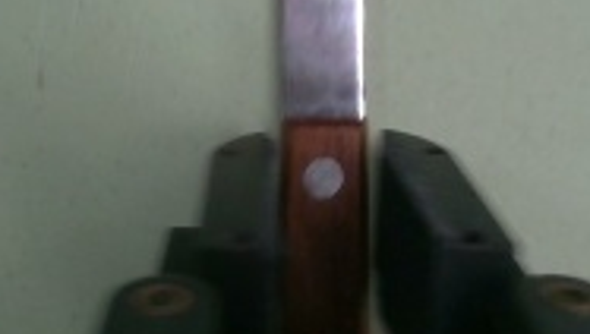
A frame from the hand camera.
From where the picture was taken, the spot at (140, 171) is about 118 millimetres away.
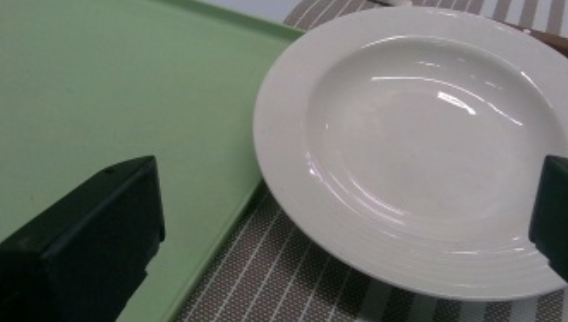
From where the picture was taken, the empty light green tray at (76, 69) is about 309 millimetres away.
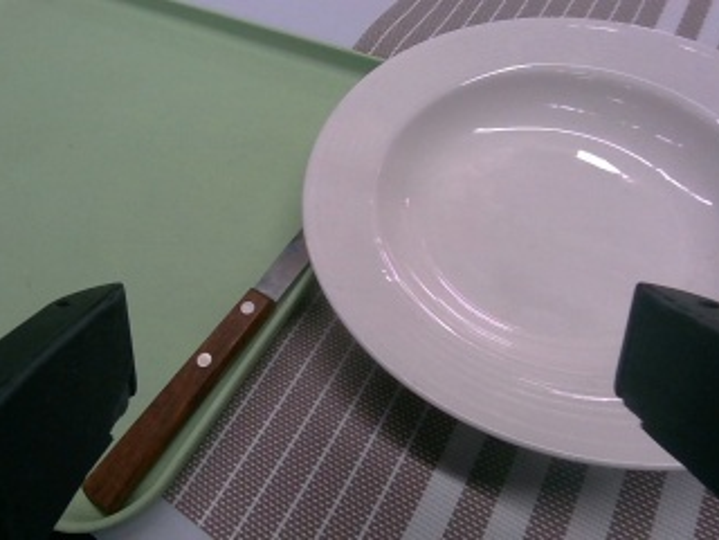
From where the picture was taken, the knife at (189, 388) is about 186 millimetres away.
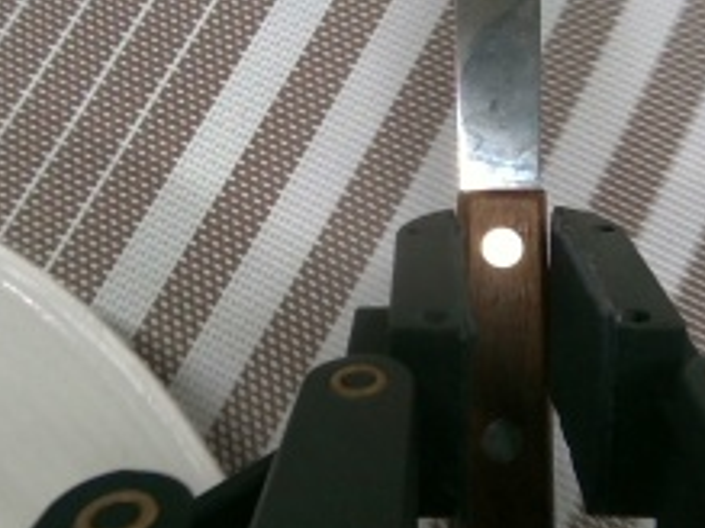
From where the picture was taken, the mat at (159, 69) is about 154 millimetres away.
